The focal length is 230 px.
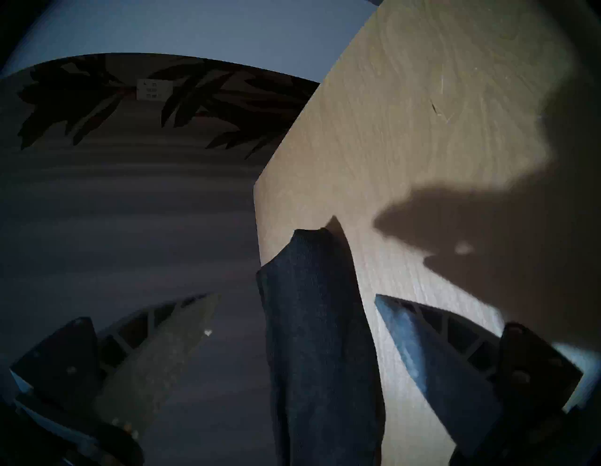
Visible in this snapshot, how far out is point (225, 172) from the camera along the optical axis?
101.3cm

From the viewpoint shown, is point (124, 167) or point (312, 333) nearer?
point (312, 333)

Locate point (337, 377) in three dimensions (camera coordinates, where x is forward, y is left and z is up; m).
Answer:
(0.186, -0.035, -0.125)

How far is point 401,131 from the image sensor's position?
0.157 metres

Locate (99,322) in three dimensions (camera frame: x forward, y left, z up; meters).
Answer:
(0.692, 0.700, -0.321)

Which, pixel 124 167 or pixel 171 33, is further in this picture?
pixel 124 167

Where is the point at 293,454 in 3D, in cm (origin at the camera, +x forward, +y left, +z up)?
(25.2, 0.5, -29.2)

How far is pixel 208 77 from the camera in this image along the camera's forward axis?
74.4 centimetres

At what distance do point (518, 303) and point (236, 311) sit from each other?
0.923 metres

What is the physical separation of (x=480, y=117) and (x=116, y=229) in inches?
40.85

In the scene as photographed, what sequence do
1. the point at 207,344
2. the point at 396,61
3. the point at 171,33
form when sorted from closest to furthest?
1. the point at 396,61
2. the point at 171,33
3. the point at 207,344

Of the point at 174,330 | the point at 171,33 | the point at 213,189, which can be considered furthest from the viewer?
the point at 213,189

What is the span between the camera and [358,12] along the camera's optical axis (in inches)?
12.47

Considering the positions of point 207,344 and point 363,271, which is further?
point 207,344

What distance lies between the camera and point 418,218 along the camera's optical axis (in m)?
0.149

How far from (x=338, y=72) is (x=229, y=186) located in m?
0.861

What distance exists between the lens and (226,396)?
0.807m

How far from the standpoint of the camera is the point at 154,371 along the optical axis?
6.0 cm

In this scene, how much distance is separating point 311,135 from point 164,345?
26.3 centimetres

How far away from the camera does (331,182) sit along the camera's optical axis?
240 millimetres

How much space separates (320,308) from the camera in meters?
0.196

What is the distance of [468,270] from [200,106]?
0.889 meters

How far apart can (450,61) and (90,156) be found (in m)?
1.172
